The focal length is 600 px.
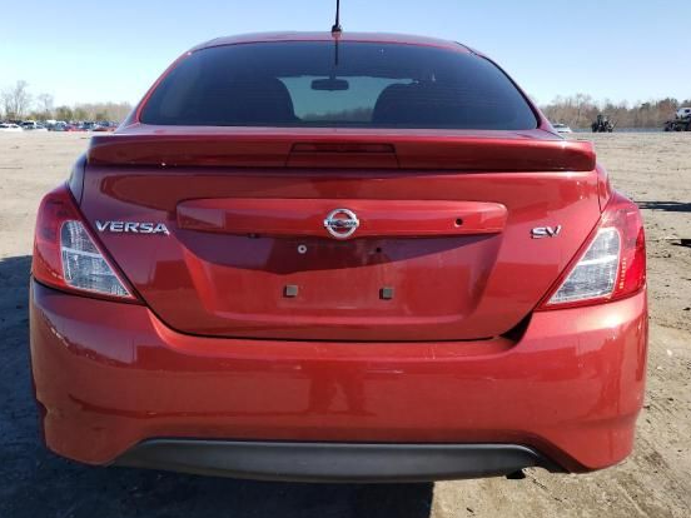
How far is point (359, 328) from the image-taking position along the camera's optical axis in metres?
1.69

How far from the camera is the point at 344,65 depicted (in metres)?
2.60

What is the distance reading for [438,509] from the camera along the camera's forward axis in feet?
7.66

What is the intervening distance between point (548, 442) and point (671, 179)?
15998 millimetres

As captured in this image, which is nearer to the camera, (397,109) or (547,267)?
(547,267)

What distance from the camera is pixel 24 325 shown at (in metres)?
4.04

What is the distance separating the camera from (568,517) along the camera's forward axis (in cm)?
228

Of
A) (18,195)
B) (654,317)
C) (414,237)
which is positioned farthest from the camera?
(18,195)

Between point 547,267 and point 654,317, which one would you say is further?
point 654,317

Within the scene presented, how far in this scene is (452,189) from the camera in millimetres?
1664

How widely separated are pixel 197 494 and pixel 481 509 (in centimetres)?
112

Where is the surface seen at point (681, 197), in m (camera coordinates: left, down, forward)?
(-6.62, -1.22, 12.01)

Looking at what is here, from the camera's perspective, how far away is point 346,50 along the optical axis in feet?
8.90

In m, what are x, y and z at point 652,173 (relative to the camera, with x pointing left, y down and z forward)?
(-8.79, -2.45, 17.42)

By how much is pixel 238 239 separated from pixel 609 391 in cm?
114

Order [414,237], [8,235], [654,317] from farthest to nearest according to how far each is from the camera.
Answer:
[8,235] > [654,317] > [414,237]

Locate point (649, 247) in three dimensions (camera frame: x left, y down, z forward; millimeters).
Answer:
(-3579, -139, 7170)

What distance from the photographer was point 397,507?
2329mm

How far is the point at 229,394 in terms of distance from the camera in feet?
5.46

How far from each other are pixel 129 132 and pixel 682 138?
158 ft

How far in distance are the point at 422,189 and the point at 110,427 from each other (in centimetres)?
112

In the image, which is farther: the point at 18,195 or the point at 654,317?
the point at 18,195

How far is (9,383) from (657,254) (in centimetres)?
635
